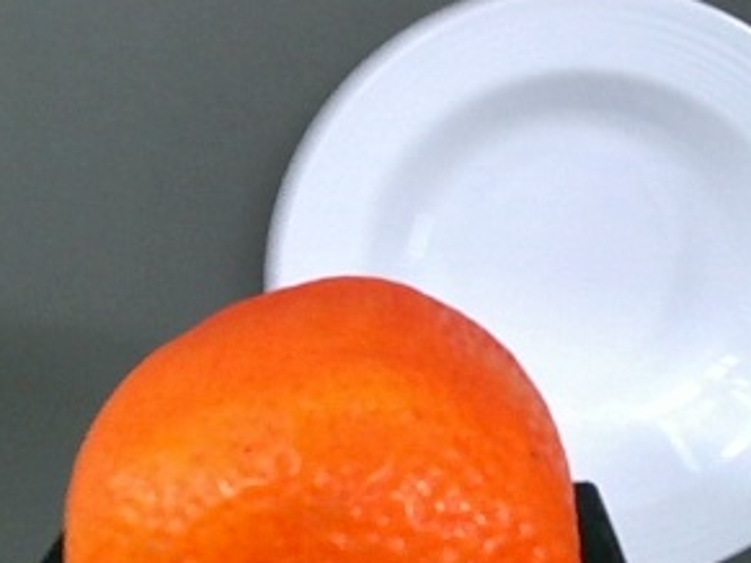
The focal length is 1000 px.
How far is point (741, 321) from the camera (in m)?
0.37
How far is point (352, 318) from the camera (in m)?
0.13
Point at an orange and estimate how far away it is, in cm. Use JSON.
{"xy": [326, 551], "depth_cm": 10.7}
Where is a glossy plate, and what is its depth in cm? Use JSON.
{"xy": [594, 163], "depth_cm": 37.1}
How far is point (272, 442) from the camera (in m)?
0.11
